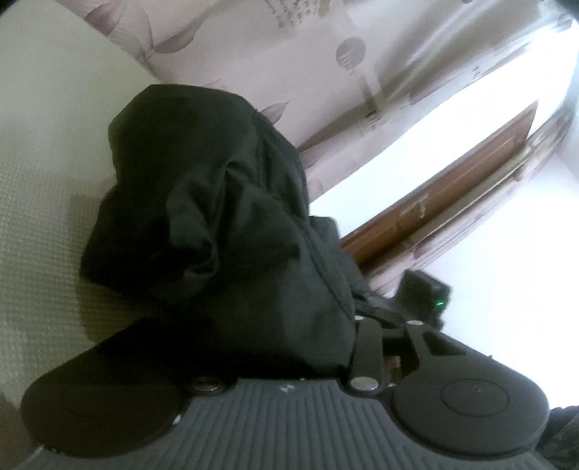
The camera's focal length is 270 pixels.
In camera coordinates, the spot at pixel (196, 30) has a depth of 29.5cm.
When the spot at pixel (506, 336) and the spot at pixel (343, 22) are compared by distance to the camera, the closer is the spot at pixel (343, 22).
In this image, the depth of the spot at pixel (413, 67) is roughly 50.7cm.
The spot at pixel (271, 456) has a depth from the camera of 3.9cm.
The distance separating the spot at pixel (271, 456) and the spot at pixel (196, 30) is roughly 45.7cm.
